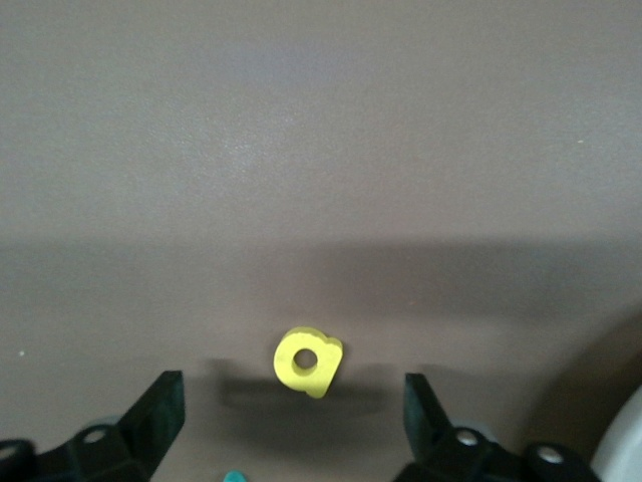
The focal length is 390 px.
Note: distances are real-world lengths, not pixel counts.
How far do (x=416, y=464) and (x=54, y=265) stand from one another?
16.6 cm

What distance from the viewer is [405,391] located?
0.478ft

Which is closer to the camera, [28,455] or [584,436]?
[28,455]

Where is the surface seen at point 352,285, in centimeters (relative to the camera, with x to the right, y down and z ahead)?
(1.2, 1.8, 15.9)

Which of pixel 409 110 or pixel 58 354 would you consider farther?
pixel 58 354

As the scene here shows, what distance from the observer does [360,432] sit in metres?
0.17

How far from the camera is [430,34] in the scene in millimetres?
148

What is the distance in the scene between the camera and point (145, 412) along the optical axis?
120mm

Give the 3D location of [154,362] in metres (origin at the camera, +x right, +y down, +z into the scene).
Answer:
(-0.074, 0.052, 0.169)

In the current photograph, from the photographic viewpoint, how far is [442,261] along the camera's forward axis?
0.510 feet

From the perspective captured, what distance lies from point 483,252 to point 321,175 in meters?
0.07

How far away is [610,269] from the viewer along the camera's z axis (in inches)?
5.91

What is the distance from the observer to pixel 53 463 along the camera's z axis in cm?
10.3

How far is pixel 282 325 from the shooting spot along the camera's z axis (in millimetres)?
163

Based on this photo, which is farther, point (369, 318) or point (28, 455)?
point (369, 318)

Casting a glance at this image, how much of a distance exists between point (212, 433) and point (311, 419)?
45 millimetres
